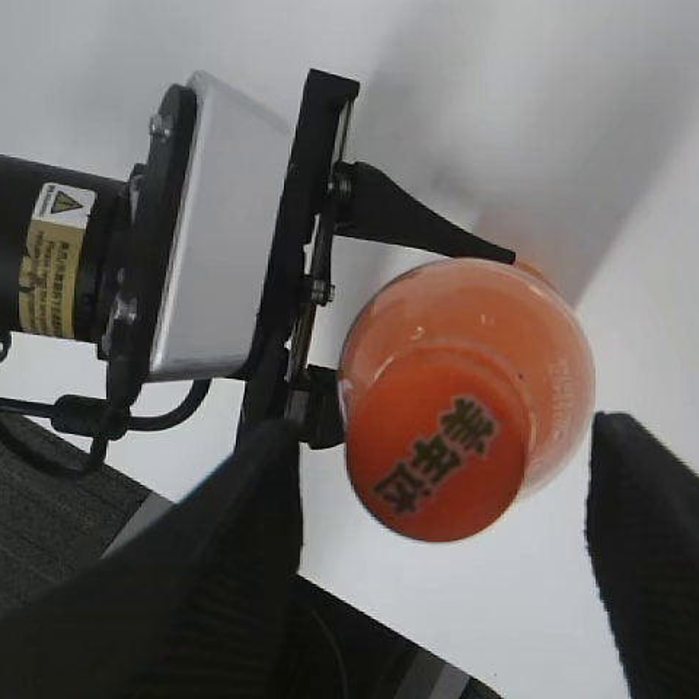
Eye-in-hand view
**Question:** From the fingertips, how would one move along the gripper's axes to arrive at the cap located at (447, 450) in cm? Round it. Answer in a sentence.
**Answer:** Getting the fingertips onto the cap located at (447, 450) requires moving 0 cm right, 1 cm up and 1 cm back.

